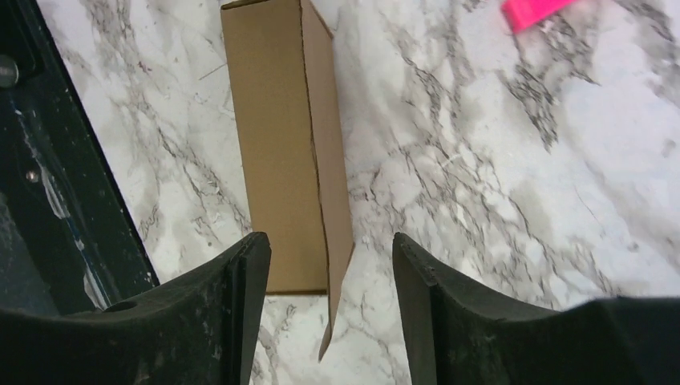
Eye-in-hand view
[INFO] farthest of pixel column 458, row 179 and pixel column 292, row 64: Pixel column 458, row 179.
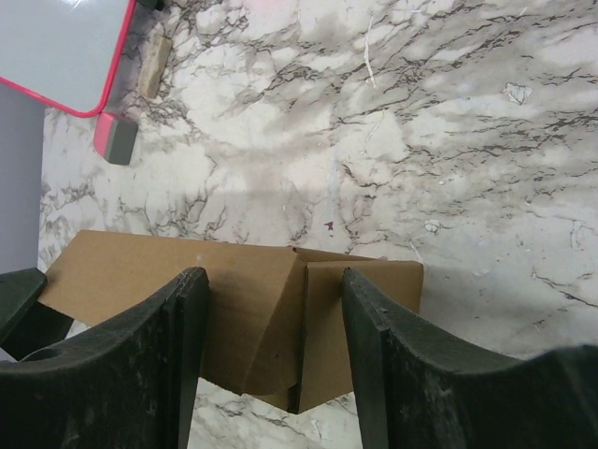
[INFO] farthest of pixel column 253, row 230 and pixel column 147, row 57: Pixel column 147, row 57.
